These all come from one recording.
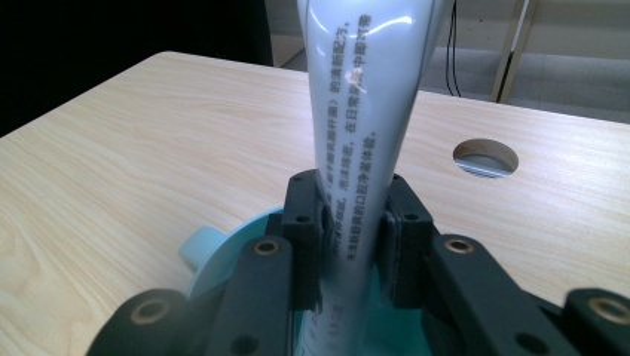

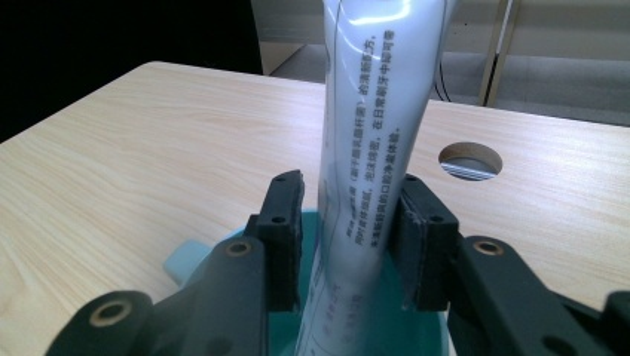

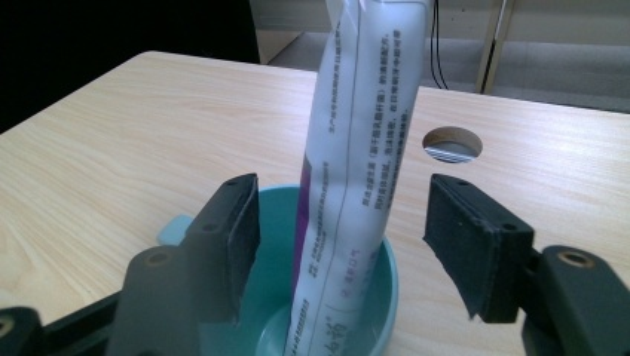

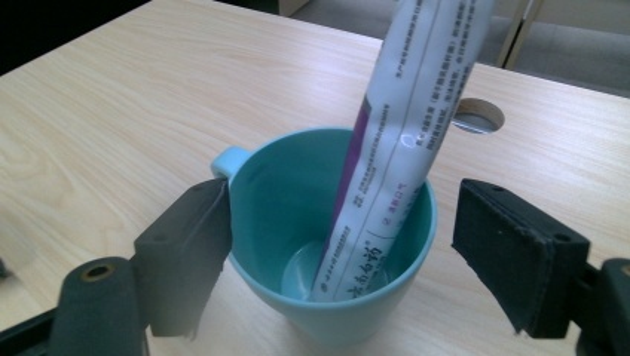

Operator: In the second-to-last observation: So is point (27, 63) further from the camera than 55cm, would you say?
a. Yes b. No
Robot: a. Yes
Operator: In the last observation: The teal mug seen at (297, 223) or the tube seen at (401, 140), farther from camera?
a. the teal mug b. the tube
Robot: a. the teal mug
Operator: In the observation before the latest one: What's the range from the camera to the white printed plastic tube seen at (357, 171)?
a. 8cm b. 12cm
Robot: a. 8cm
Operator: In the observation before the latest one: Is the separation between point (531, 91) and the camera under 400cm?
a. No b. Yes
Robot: b. Yes
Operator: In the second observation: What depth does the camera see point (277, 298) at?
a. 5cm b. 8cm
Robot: b. 8cm
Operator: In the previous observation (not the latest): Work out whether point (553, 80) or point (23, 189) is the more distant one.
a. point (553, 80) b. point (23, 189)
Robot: a. point (553, 80)
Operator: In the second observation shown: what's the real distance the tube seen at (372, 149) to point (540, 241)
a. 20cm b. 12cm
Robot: a. 20cm
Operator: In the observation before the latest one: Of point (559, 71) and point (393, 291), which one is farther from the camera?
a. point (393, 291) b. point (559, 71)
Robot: b. point (559, 71)
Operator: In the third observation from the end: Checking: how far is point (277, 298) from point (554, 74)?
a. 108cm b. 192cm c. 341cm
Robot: b. 192cm
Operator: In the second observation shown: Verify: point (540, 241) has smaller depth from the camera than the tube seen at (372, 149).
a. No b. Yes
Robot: a. No
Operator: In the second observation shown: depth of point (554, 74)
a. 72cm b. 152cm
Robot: b. 152cm
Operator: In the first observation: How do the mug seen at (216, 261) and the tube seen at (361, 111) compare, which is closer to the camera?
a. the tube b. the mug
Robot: a. the tube
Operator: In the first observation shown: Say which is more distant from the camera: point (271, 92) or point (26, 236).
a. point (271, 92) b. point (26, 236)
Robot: a. point (271, 92)
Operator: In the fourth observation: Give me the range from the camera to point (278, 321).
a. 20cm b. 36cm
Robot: a. 20cm
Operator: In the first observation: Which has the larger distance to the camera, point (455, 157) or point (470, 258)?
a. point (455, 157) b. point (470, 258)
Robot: a. point (455, 157)
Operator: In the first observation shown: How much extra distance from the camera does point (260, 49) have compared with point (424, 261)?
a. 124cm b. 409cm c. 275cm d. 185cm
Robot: a. 124cm
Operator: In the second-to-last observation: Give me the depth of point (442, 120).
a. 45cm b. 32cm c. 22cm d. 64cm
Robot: b. 32cm
